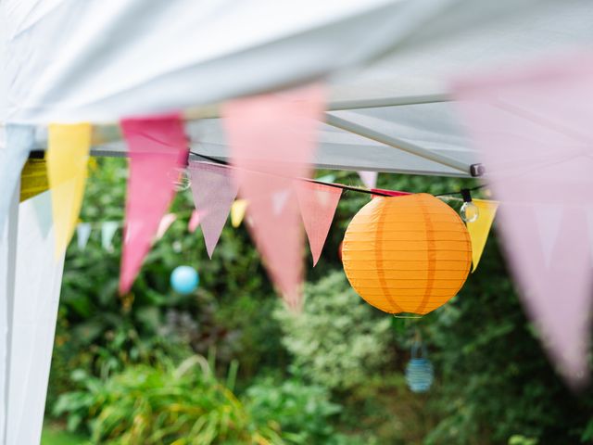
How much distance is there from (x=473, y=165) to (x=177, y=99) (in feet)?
4.68

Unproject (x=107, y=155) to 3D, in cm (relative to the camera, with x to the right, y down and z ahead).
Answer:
(-46, -16, 182)

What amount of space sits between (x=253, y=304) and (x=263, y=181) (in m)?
6.27

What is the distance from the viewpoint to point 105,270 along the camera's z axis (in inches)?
272

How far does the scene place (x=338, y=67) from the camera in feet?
2.73

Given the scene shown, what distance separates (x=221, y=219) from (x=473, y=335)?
3806mm

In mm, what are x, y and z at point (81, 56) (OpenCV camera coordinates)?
(-318, -246, 1112)

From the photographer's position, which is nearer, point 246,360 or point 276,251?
point 276,251

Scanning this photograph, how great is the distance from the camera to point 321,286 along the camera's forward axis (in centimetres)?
617

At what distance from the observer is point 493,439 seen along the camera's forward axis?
511 cm

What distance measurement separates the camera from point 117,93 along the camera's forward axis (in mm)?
1050

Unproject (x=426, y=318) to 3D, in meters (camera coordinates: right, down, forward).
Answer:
(0.93, 0.69, 5.40)

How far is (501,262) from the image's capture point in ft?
16.4

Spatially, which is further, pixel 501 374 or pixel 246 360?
pixel 246 360

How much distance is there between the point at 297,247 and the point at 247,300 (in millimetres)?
6329

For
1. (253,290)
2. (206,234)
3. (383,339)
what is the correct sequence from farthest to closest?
(253,290) > (383,339) > (206,234)

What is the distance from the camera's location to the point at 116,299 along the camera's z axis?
272 inches

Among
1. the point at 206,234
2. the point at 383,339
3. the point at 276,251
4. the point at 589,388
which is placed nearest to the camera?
the point at 276,251

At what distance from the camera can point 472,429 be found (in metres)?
5.07

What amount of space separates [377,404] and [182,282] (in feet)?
6.19

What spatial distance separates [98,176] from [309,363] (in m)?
2.73

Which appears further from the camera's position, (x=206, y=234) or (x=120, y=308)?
(x=120, y=308)

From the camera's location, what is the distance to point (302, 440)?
4922 millimetres
